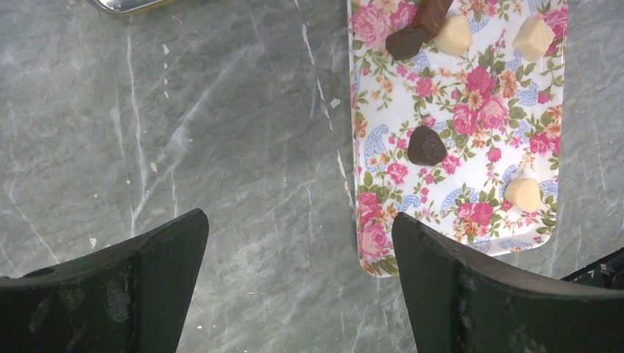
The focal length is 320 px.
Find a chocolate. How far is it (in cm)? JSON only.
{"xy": [425, 148], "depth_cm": 26.2}
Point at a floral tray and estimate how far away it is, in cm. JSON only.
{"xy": [484, 95], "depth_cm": 28.8}
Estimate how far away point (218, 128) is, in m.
0.235
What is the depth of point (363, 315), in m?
0.289
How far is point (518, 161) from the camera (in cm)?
30.9
